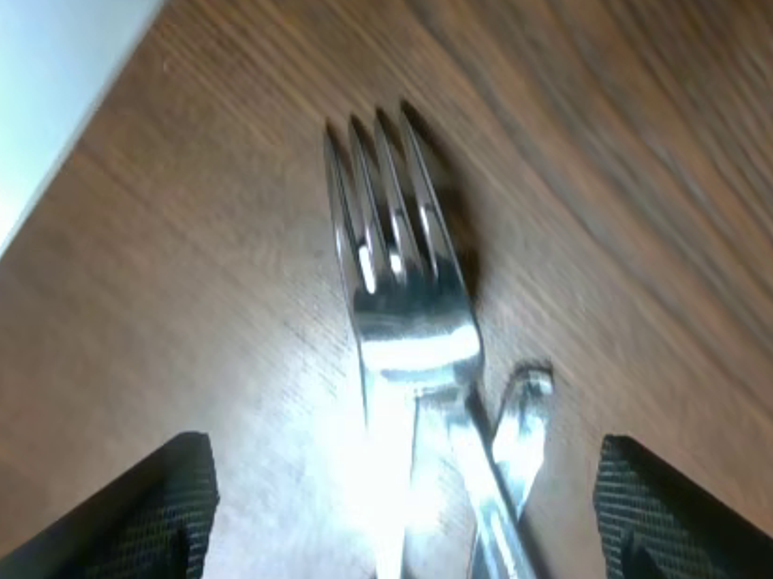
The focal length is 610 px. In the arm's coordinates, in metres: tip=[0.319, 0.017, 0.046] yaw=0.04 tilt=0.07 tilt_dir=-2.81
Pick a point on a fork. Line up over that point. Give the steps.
Fork: pixel (401, 277)
Going straight down, the gripper lands at: (413, 296)
Error right in the picture ≈ -0.003 m
Error up in the picture ≈ 0.004 m
Picture right, in the arm's axes = (cos(yaw), sin(yaw)) = (cos(0.04), sin(0.04)) = (0.999, 0.040)
Picture up, in the arm's axes = (-sin(yaw), cos(yaw)) = (-0.040, 0.999)
Move = error right · picture right + error up · picture up = -0.003 · (0.999, 0.040) + 0.004 · (-0.040, 0.999) = (-0.003, 0.004) m
New position = tip + move = (0.319, 0.017) + (-0.003, 0.004) = (0.316, 0.021) m
Distance to move = √((-0.003)² + 0.004²) = 0.005 m
Lined up before the move (within 0.02 m)? 0.005 < 0.02, so yes
